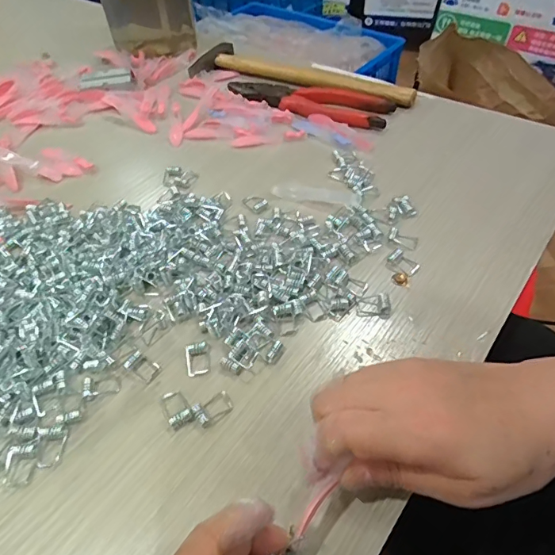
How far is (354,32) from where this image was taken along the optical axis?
4.828 ft

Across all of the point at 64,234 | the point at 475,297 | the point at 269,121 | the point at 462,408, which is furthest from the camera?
the point at 269,121

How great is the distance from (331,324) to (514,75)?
0.878 meters

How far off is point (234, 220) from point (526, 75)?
834mm

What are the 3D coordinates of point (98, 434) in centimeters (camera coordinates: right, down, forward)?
(-10.8, 9.5, 27.1)

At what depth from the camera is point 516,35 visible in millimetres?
1562

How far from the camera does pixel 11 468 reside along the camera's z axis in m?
0.259

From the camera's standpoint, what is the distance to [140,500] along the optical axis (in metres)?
0.244

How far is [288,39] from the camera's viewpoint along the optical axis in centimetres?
154.9

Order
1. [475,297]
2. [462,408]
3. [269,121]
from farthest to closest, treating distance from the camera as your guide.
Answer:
[269,121] > [475,297] > [462,408]

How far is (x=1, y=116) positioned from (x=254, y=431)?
1.622 feet

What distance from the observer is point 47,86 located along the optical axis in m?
0.559

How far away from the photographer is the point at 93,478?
0.832ft

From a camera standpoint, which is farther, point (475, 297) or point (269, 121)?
point (269, 121)

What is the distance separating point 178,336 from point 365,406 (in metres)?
0.151

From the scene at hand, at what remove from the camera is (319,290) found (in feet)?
1.058

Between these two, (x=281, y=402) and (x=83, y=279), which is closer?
(x=281, y=402)

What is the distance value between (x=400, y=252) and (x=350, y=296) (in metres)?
0.058

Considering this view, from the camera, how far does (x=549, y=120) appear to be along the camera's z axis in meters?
0.950

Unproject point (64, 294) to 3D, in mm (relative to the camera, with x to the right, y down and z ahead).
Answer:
(-156, 12, 327)

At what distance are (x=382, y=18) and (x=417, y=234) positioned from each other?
7.421 ft

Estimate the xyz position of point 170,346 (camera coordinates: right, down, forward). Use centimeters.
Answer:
(-7.4, 4.8, 30.7)

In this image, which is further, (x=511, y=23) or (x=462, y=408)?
(x=511, y=23)
